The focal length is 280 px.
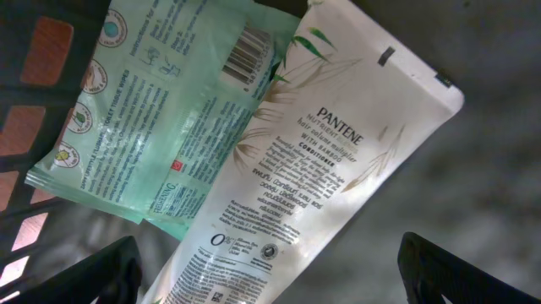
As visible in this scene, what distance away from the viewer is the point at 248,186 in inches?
4.58

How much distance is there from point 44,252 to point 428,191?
0.788 ft

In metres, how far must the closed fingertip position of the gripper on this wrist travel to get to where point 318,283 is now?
0.074

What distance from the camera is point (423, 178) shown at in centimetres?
13.0

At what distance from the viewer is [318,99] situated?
0.374ft

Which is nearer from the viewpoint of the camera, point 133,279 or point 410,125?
point 133,279

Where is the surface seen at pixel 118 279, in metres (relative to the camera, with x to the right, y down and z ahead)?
(-0.048, 0.040, 0.085)

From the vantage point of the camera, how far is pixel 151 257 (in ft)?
0.566

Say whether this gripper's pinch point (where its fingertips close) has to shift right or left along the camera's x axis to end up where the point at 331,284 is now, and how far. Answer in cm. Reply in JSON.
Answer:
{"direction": "right", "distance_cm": 3.4}

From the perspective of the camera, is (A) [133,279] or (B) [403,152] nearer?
(A) [133,279]

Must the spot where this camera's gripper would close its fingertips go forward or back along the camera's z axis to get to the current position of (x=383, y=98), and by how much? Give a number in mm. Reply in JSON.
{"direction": "forward", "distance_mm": 25}

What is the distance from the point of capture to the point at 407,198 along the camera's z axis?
13.3 cm

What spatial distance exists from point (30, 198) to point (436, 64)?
215 mm

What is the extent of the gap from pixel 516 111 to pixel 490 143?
0.054 ft

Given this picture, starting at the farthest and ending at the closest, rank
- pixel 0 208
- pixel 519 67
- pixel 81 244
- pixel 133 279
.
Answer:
pixel 81 244 → pixel 0 208 → pixel 519 67 → pixel 133 279

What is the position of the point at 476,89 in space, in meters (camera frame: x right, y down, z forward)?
(0.090, -0.028, 0.119)

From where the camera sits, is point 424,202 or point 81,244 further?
point 81,244

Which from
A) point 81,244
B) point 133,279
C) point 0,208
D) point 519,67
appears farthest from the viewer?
point 81,244

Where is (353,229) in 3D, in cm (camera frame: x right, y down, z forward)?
(4.2, 4.0, 14.2)

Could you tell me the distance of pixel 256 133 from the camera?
0.115m

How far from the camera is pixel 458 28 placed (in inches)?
4.62

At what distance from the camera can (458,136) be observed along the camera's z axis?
4.88 inches

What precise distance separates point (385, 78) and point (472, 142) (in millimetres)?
50

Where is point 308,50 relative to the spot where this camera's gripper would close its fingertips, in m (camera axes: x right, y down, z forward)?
(0.016, -0.076, 0.018)

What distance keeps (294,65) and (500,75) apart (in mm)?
89

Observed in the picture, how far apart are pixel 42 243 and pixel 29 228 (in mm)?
23

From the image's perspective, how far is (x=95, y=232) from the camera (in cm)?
18.1
